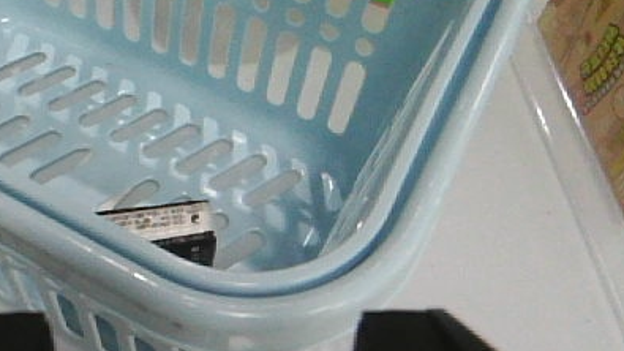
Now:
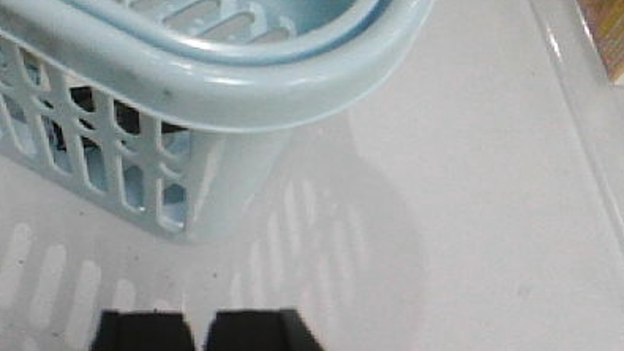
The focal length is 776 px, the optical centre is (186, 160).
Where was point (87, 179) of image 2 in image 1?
[100, 345]
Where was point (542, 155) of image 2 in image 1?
[563, 301]
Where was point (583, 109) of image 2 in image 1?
[602, 251]
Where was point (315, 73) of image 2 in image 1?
[325, 304]
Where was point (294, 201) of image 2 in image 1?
out of view
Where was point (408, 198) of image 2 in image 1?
hidden
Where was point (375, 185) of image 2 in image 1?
hidden
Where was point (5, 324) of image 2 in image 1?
out of view
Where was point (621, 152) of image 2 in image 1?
out of view
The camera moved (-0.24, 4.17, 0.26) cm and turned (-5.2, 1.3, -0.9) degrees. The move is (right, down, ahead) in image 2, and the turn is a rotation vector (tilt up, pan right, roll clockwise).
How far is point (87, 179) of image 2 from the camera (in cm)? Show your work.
Match in image 1: (100, 345)
Lens distortion: small
With the camera's turn undone = (100, 345) rotated by (5.2, -1.3, 0.9) degrees = (81, 271)
Shift in y = 271 - 179 = 92 px
Pixels from centre = 271 - 160 = 111 px
Depth = (focal length * move down - pixels from centre * move ahead) / shift = (776 * 4.17 - 111 * 0.26) / 92 = (3235.92 - 28.86) / 92 = 3207.06 / 92 = 34.9 cm
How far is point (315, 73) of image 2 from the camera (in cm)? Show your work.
Match in image 1: (325, 304)
Lens distortion: small
With the camera's turn undone = (325, 304) rotated by (5.2, -1.3, 0.9) degrees = (304, 234)
Shift in y = 234 - 73 = 161 px
Pixels from centre = 234 - 160 = 74 px
Depth = (focal length * move down - pixels from centre * move ahead) / shift = (776 * 4.17 - 74 * 0.26) / 161 = (3235.92 - 19.24) / 161 = 3216.68 / 161 = 20.0 cm
